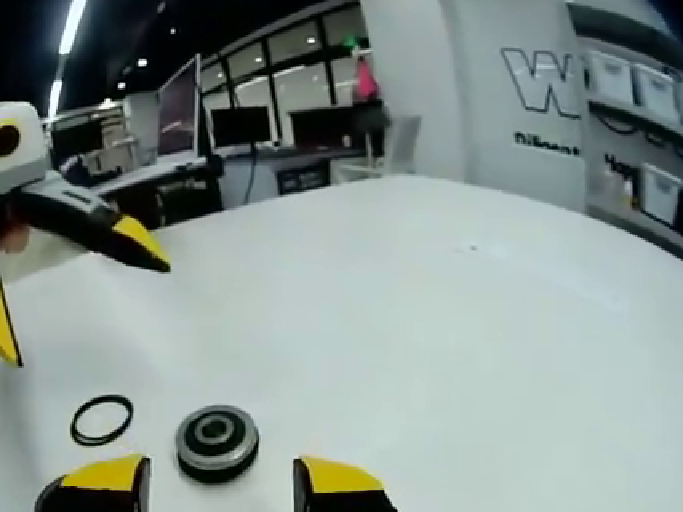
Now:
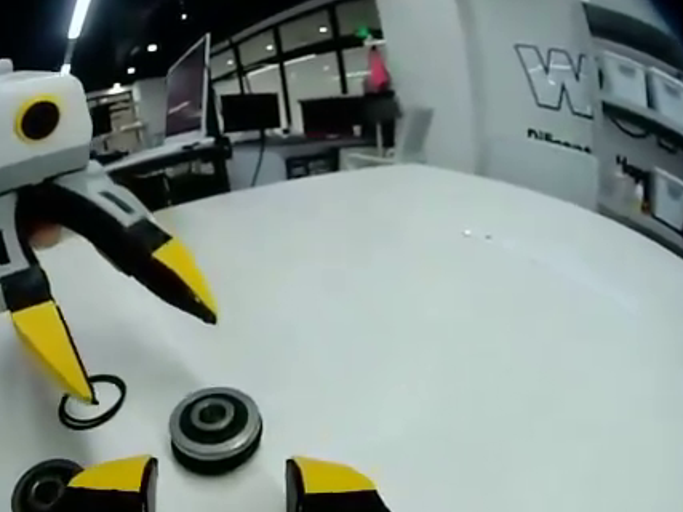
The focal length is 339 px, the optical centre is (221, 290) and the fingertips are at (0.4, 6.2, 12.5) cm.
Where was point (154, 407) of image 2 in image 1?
[160, 424]
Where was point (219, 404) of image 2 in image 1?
[220, 420]
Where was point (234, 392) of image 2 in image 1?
[233, 410]
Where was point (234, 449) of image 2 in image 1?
[233, 459]
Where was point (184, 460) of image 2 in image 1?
[189, 470]
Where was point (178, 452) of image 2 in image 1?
[183, 463]
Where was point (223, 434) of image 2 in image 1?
[223, 447]
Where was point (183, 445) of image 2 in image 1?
[187, 457]
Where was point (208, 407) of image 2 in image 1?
[210, 423]
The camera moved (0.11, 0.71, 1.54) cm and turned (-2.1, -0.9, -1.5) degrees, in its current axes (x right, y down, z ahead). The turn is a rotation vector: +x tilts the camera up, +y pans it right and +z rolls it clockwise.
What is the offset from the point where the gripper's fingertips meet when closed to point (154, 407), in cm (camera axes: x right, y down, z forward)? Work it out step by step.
Same point in image 1: (160, 424)
Lens distortion: small
Corrected for the turn = (160, 424) rotated by (2.1, 0.9, 1.5) degrees = (163, 408)
Parallax in x = 163 - 154 = 9 px, too small to triangulate
Depth: about 18.2 cm
Right of the camera: about -3.8 cm
Down from the camera: about 6.6 cm
From the fingertips = (right, down, depth) - fingertips = (-3.8, 6.6, 18.2) - (0.4, 6.2, 12.5) = (-4.2, 0.4, 5.7) cm
Between the fingers? no
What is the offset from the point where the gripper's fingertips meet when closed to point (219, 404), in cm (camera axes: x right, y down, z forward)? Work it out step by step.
Same point in image 1: (220, 420)
Lens distortion: small
Corrected for the turn = (220, 420) rotated by (2.1, 0.9, 1.5) degrees = (222, 406)
Parallax in x = 222 - 219 = 3 px, too small to triangulate
Depth: about 15.1 cm
Right of the camera: about -0.1 cm
Down from the camera: about 5.3 cm
From the fingertips = (right, down, depth) - fingertips = (-0.1, 5.3, 15.1) - (0.4, 6.2, 12.5) = (-0.5, -0.9, 2.6) cm
Between the fingers? no
